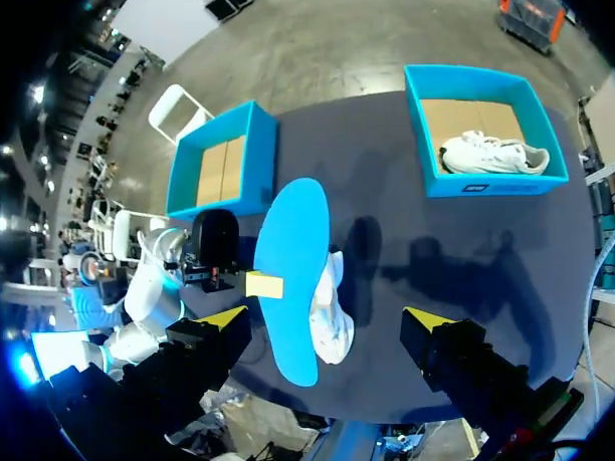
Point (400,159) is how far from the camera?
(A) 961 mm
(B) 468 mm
(B)

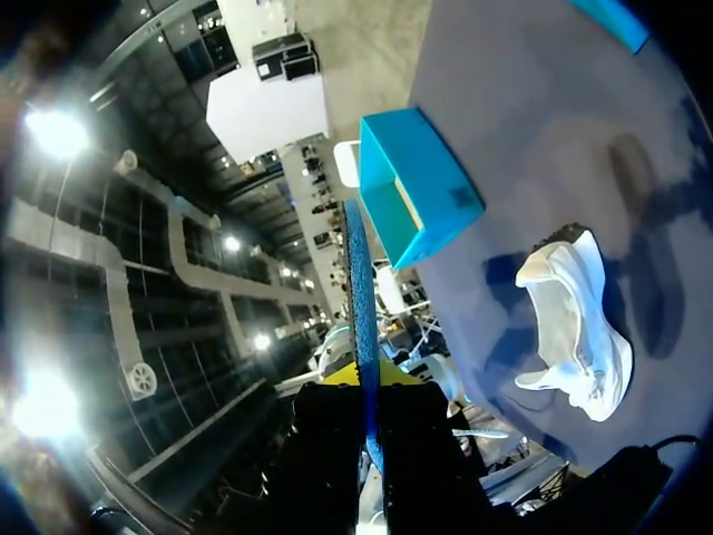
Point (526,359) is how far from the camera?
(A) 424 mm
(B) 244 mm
(A)

